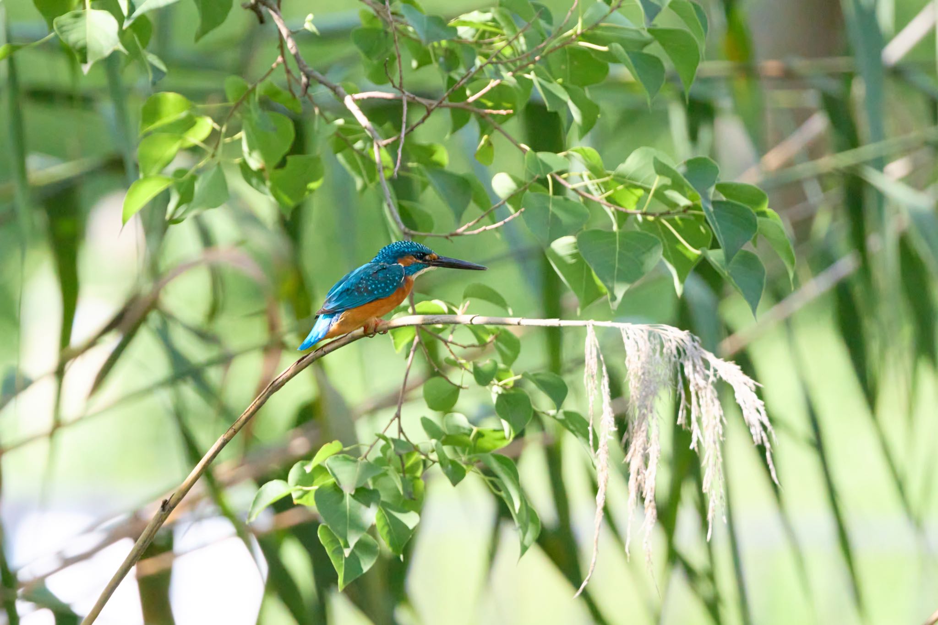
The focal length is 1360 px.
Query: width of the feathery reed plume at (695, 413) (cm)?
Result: 13.4
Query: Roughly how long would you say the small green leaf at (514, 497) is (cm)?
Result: 7.6
